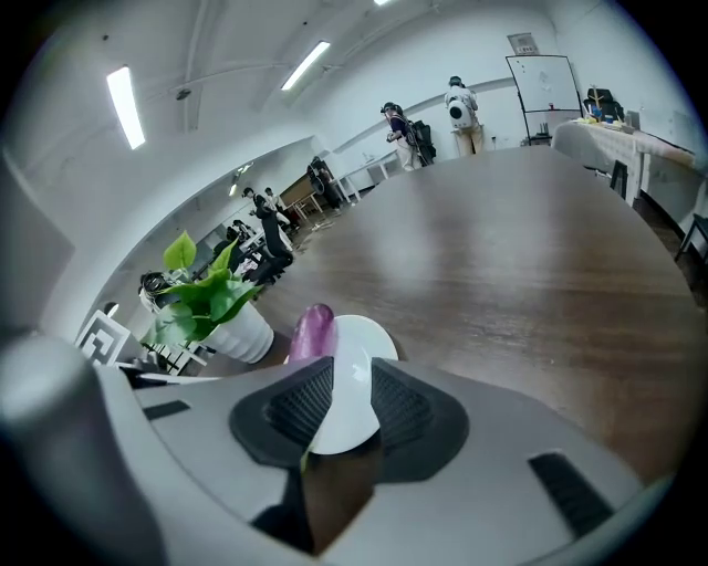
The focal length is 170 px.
> Which object has the greater depth, the plate located at (360, 344) or pixel (292, 132)?
Pixel (292, 132)
> Which object has the greater depth, pixel (277, 170) or the eggplant located at (312, 331)?
Pixel (277, 170)
> Which object has the greater depth, pixel (218, 240) or pixel (357, 388)?
Pixel (218, 240)
